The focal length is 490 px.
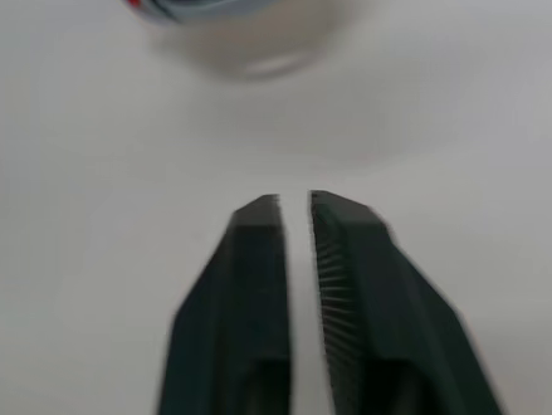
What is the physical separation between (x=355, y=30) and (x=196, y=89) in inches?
2.33

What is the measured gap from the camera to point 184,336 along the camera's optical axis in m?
0.065

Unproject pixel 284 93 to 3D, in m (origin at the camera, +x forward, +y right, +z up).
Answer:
(0.157, 0.003, 0.037)

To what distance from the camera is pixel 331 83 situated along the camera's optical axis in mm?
158

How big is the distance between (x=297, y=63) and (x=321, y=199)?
3.45 inches

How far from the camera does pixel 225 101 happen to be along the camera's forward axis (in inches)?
6.19

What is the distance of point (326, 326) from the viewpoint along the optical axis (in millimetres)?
83

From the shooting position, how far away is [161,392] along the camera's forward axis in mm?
63

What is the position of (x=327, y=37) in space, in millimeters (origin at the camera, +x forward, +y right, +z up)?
(168, 18, 59)

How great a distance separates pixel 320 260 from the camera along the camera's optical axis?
87 millimetres

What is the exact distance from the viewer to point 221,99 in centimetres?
15.8

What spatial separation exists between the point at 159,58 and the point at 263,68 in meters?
0.038

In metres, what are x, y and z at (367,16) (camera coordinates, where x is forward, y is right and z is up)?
(0.171, 0.033, 0.068)

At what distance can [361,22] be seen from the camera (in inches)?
6.69

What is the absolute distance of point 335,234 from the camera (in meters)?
0.077
